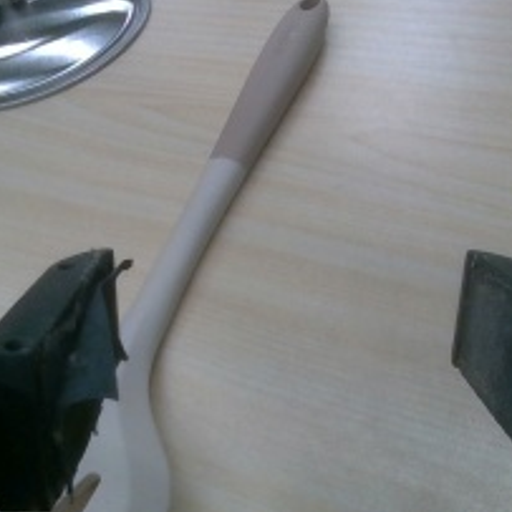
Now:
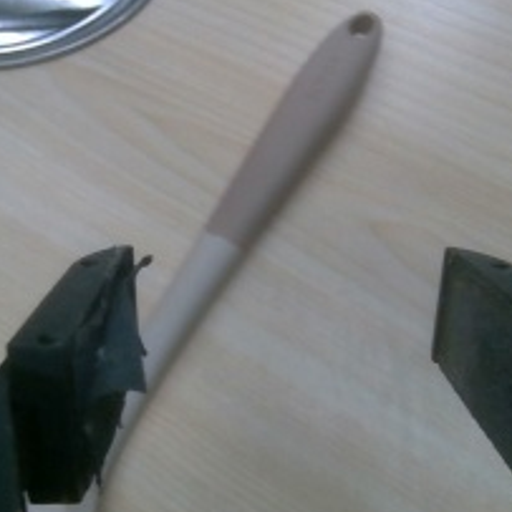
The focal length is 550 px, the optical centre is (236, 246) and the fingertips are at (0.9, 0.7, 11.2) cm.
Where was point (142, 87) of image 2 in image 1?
[141, 90]
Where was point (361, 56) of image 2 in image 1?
[315, 24]
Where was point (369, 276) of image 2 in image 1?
[360, 172]
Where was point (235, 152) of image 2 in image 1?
[226, 113]
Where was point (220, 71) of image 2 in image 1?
[203, 66]
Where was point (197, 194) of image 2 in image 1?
[199, 147]
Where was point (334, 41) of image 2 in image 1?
[289, 18]
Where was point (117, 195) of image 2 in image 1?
[132, 163]
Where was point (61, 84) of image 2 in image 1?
[77, 102]
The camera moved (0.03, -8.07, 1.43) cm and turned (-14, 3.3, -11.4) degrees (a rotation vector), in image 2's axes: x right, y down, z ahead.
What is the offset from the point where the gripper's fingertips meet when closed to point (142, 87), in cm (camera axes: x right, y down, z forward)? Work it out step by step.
Same point in image 1: (141, 90)
Lens distortion: small
Corrected for the turn = (141, 90) rotated by (14, -3.3, 11.4) degrees = (147, -93)
Parallax in y = -93 - 87 = -180 px
Pixels from centre = -93 - 246 = -339 px
Depth = (focal length · move down - pixels from centre · move ahead) / parallax = (550 · (-8.07) - (-339) · 1.43) / (-180) = (-4438.5 - (-484.77)) / (-180) = -3953.73 / (-180) = 22.0 cm
Right of the camera = (x - centre x) · depth / focal length = (142 - 236) · 22.0 / 550 = -3.8 cm
Down from the camera = (y - centre y) · depth / focal length = (87 - 246) · 22.0 / 550 = -6.4 cm
Offset = (right, down, depth) - fingertips = (-3.8, -6.4, 22.0) - (0.9, 0.7, 11.2) = (-4.7, -7.1, 10.8) cm
Between the fingers? no
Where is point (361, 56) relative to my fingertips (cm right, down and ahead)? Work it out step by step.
Same point in image 1: (315, 24)
Lens distortion: small
Corrected for the turn = (315, 24) rotated by (14, -3.3, 11.4) degrees = (354, -128)
Parallax in y = -128 - 56 = -184 px
Pixels from centre = -128 - 246 = -374 px
Depth = (focal length · move down - pixels from centre · move ahead) / parallax = (550 · (-8.07) - (-374) · 1.43) / (-184) = (-4438.5 - (-534.82)) / (-184) = -3903.68 / (-184) = 21.2 cm
Right of the camera = (x - centre x) · depth / focal length = (361 - 236) · 21.2 / 550 = 4.8 cm
Down from the camera = (y - centre y) · depth / focal length = (56 - 246) · 21.2 / 550 = -7.3 cm
Offset = (right, down, depth) - fingertips = (4.8, -7.3, 21.2) - (0.9, 0.7, 11.2) = (3.9, -8.0, 10.0) cm
Between the fingers? no
